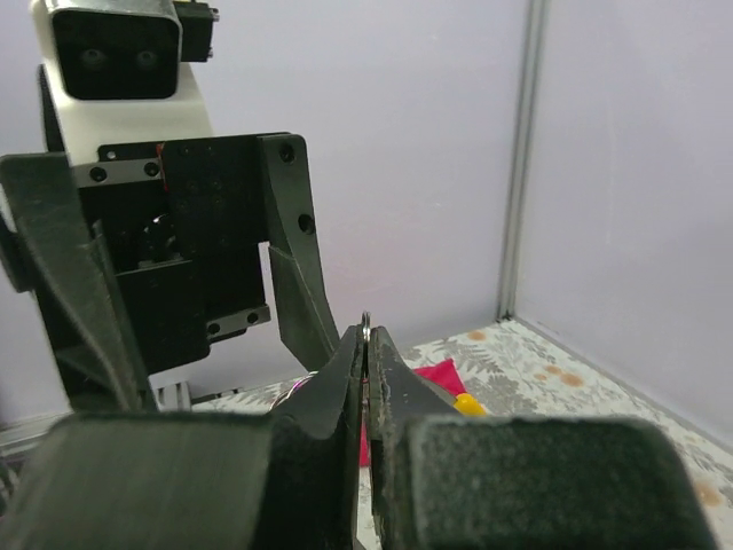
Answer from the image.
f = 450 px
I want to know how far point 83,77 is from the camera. ~16.4 cm
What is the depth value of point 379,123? ~80.4 cm
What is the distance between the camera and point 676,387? ~73.5 cm
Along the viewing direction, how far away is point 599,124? ~77.8 cm
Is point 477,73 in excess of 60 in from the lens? No
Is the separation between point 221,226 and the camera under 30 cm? Yes
